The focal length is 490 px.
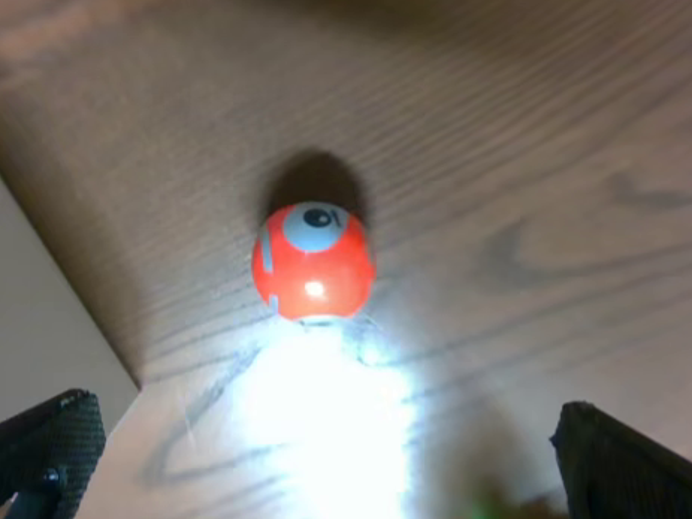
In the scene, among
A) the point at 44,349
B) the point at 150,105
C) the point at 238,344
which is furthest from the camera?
the point at 238,344

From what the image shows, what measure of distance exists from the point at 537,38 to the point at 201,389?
26.1 centimetres

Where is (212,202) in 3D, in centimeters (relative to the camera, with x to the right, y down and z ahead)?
(-7.1, -3.0, 25.5)

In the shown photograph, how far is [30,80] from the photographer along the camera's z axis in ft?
0.78

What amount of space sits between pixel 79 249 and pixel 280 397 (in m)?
0.14

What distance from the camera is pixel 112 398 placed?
249 millimetres

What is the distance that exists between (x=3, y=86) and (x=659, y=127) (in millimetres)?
340

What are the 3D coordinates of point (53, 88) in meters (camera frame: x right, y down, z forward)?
(-0.150, -0.087, 0.239)

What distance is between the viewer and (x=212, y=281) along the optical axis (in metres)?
0.27

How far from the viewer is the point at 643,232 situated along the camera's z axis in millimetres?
270

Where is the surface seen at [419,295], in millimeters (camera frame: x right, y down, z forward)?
(40, 20, 272)

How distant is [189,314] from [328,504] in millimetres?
146

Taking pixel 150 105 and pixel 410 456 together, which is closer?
pixel 150 105

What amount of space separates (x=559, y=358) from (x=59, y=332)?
27.1 centimetres

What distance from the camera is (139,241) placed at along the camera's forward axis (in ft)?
0.85

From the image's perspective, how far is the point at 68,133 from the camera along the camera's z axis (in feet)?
0.80

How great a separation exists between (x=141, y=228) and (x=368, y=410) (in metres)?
0.17

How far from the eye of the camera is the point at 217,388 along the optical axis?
10.97 inches

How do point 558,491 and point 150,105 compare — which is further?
point 558,491

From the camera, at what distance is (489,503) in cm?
30.4

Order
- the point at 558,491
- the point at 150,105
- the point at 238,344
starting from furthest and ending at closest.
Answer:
the point at 558,491, the point at 238,344, the point at 150,105

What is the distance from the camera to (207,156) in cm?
25.0
